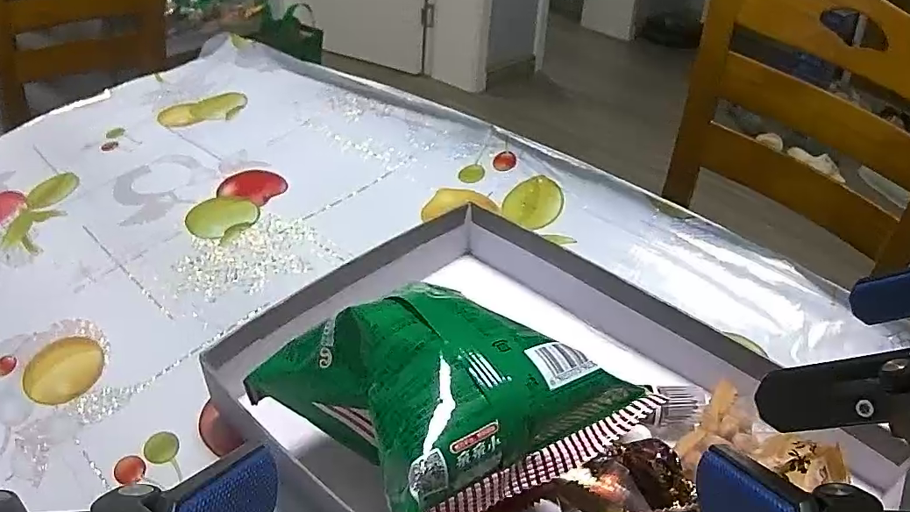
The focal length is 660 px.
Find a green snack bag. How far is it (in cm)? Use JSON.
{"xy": [433, 387], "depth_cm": 20.5}
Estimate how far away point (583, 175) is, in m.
0.460
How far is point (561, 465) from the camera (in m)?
0.218
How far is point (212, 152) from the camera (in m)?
0.511
